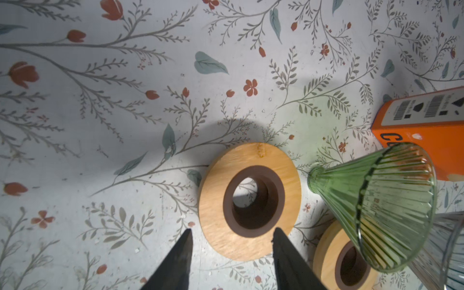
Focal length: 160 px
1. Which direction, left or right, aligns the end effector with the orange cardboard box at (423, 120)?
right
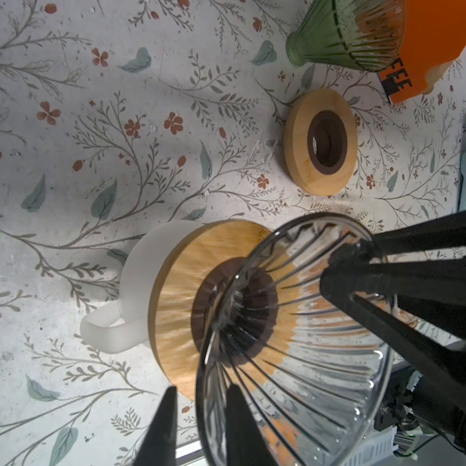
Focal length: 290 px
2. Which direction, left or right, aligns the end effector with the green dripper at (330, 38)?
right
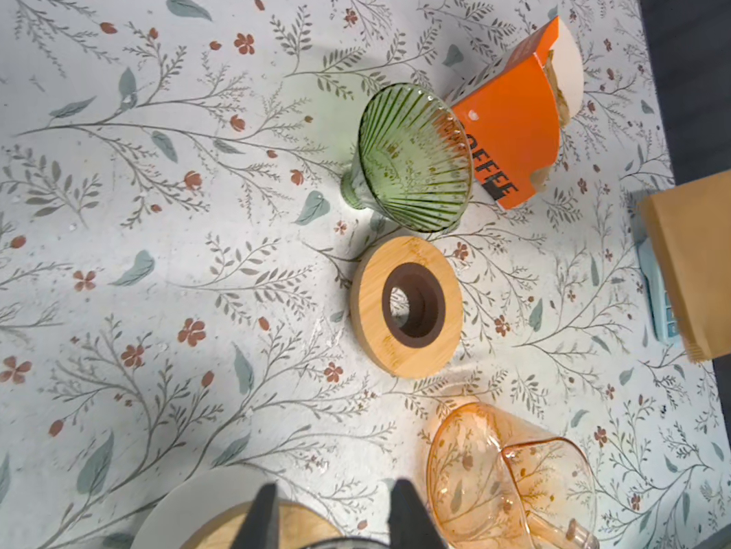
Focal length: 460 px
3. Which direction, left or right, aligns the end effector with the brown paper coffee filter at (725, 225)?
right
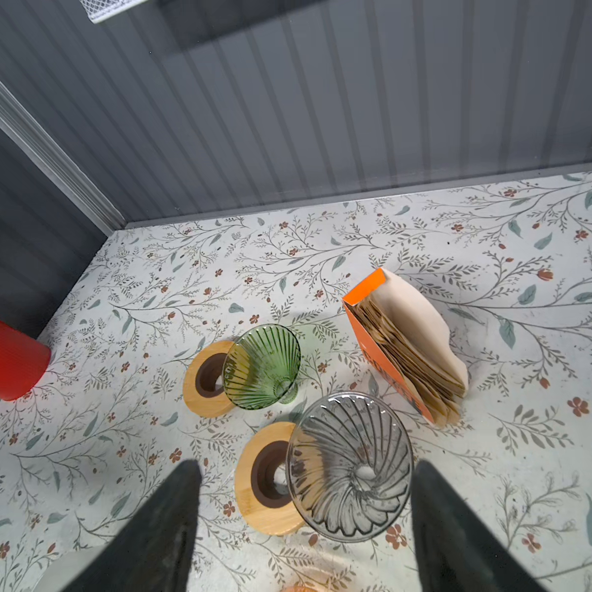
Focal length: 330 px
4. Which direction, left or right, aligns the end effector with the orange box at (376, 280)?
right
